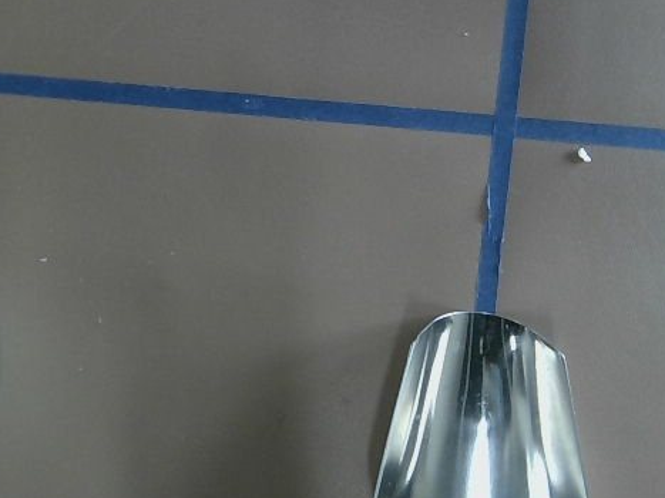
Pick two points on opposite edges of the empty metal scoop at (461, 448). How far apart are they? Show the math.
Actual size ≈ 9.0 cm
Edges: (385, 448), (578, 448)
Apparent size = 578 - 385 = 193 px
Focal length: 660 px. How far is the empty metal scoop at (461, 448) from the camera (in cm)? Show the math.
Distance = focal length * actual size / apparent size = 660 * 9.0 / 193 = 30.8 cm
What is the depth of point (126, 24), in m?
0.317
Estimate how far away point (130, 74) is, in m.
0.318
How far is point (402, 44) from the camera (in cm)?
31.5
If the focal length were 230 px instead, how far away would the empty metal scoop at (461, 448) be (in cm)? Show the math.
Distance = focal length * actual size / apparent size = 230 * 9.0 / 193 = 10.7 cm
